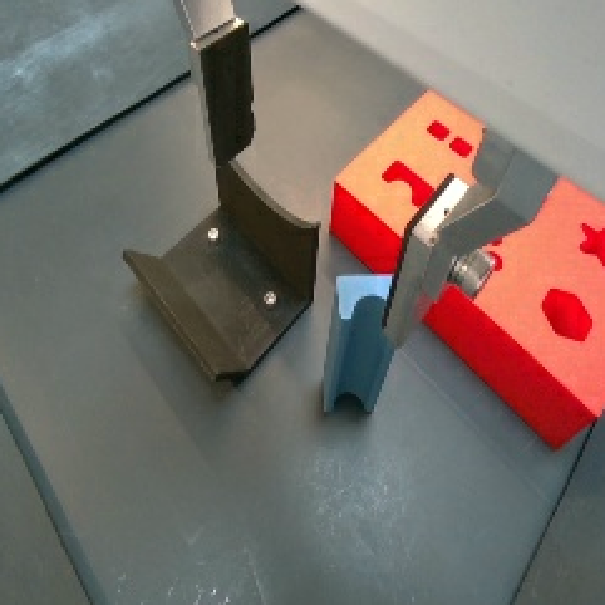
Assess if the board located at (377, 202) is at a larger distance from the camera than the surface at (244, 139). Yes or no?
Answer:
yes
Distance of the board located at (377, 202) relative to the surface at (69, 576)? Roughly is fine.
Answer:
29 cm
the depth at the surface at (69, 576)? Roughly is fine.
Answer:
23 cm
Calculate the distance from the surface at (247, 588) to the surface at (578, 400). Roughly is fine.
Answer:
23 cm
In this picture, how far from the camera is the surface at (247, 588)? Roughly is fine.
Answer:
25 cm
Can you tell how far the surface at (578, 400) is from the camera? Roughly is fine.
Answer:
26 cm
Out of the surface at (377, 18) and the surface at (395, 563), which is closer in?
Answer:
the surface at (377, 18)
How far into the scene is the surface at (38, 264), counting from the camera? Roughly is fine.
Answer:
35 cm
